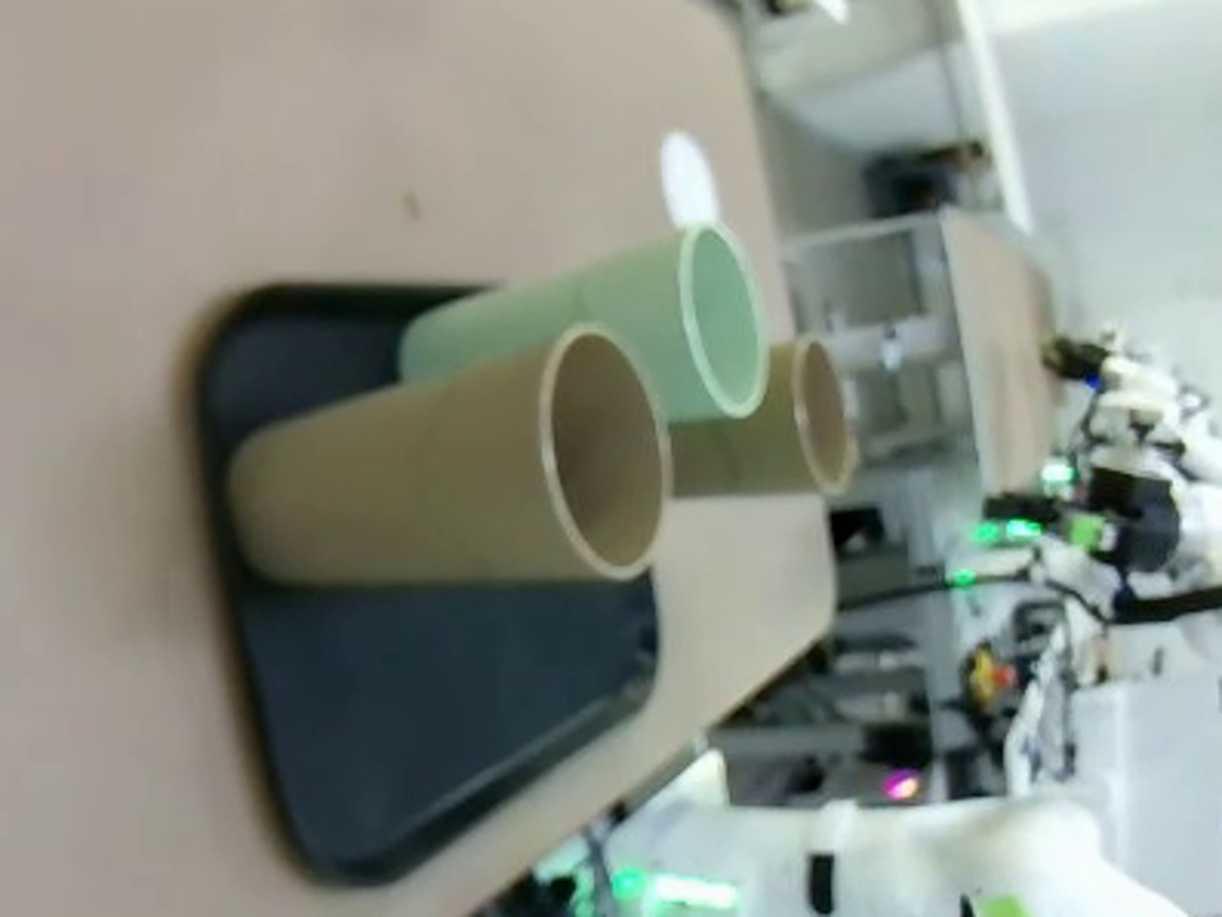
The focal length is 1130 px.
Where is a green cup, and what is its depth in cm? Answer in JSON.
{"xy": [675, 300], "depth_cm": 44.8}
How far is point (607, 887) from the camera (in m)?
0.930
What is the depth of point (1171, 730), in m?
2.356
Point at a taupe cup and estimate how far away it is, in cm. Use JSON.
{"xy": [518, 469], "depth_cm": 35.0}
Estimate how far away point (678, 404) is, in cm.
47.8
